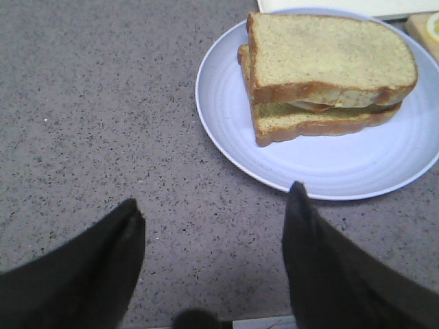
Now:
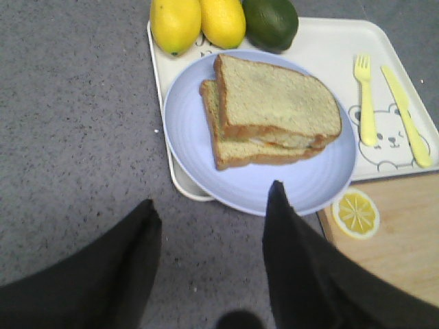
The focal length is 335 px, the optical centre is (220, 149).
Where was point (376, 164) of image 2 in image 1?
out of view
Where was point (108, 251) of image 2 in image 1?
on the gripper
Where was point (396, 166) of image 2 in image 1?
out of view
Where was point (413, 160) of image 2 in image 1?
out of view
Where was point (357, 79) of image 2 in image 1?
out of view
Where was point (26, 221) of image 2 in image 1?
[147, 43]
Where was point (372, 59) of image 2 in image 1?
out of view
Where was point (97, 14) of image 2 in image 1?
out of view
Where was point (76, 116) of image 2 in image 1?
out of view
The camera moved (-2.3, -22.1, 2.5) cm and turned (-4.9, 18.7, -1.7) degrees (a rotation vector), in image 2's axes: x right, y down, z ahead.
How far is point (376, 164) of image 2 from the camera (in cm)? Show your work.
Same point in image 1: out of view, so can't triangulate
Depth by eye ≈ 43.2 cm
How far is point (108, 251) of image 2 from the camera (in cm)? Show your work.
Same point in image 1: it moves with the camera, so can't triangulate
Depth by eye ≈ 8.3 cm
